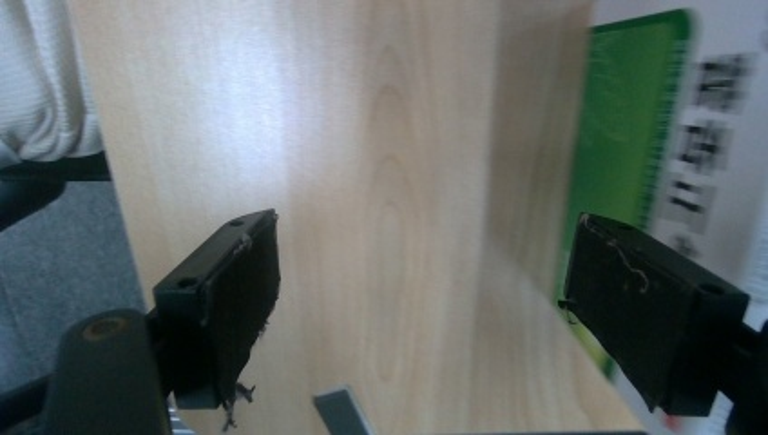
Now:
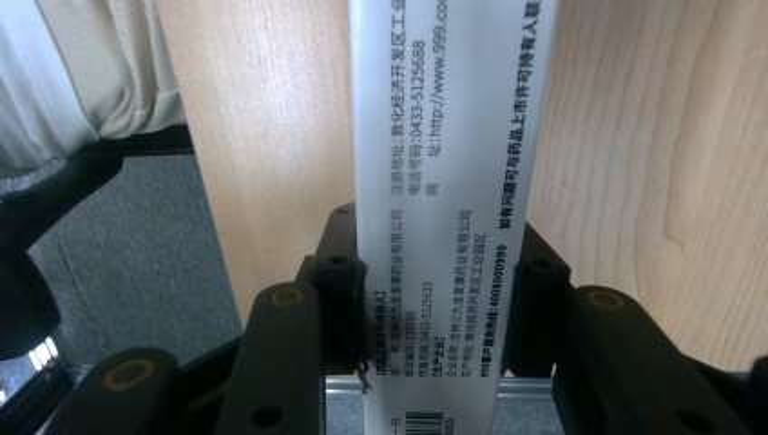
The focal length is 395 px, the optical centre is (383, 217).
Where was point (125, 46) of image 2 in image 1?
[46, 63]
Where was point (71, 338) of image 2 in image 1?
[2, 375]
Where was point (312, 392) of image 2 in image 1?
on the gripper
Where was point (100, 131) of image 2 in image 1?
[20, 153]
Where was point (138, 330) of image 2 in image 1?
hidden
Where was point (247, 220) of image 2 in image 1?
[171, 258]
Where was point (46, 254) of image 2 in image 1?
out of view
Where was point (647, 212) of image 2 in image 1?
hidden
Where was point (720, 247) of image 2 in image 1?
hidden
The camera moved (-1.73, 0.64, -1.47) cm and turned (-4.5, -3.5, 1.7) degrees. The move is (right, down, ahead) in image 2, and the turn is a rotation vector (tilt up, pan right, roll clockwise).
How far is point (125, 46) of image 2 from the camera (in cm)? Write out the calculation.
Same point in image 1: (46, 63)
Lens distortion: small
With the camera's turn undone = (46, 63) rotated by (4.5, 3.5, -1.7) degrees = (71, 44)
Shift in x = 71 − 125 = -54 px
Pixels from centre = 71 − 383 = -312 px
Depth = (focal length × move right − pixels from centre × move ahead) / shift = (395 × (-1.73) − (-312) × (-1.47)) / (-54) = (-683.35 − 458.64) / (-54) = -1141.99 / (-54) = 21.1 cm
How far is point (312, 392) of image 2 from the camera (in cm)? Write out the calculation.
Same point in image 1: it moves with the camera, so can't triangulate
Depth ≈ 5.1 cm
